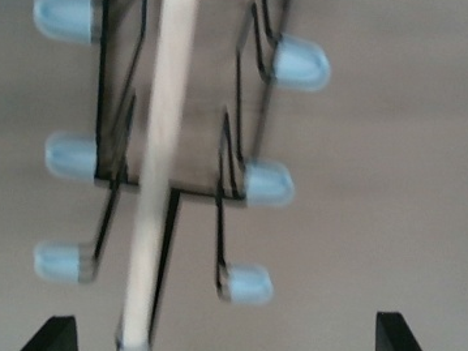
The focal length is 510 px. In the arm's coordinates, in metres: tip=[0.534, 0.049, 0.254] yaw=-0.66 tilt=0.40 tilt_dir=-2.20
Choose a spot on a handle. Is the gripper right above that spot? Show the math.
Handle: pixel (159, 127)
Spot straight below the gripper: (241, 55)
Error right in the picture ≈ -0.033 m
Error up in the picture ≈ 0.029 m (measured parallel to the ground, though from here the point appears below the landing spot)
Picture right, in the arm's axes = (cos(yaw), sin(yaw)) = (cos(-0.66), sin(-0.66)) = (0.790, -0.613)
Picture up, in the arm's axes = (-sin(yaw), cos(yaw)) = (0.613, 0.790)
Move = error right × picture right + error up × picture up = -0.033 × (0.790, -0.613) + 0.029 × (0.613, 0.790) = (-0.008, 0.043) m
Goal = tip + move = (0.534, 0.049) + (-0.008, 0.043) = (0.526, 0.092) m
Length of the move = √((-0.008)² + 0.043²) = 0.044 m
Lined up (within 0.02 m)? 0.044 ≥ 0.02, so no
